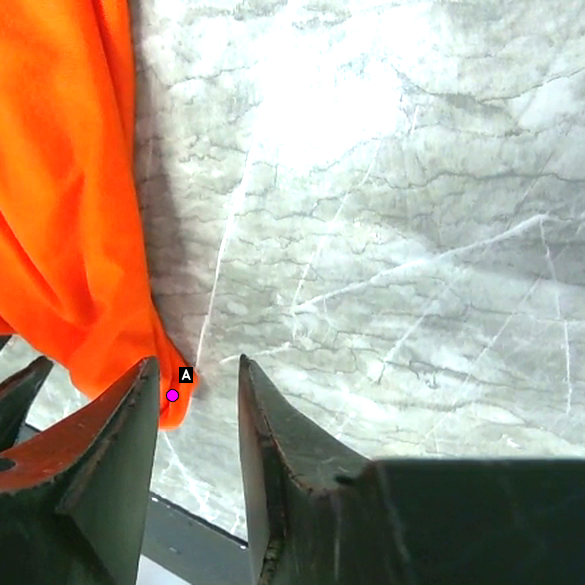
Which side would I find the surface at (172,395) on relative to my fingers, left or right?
left
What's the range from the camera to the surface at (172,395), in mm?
261
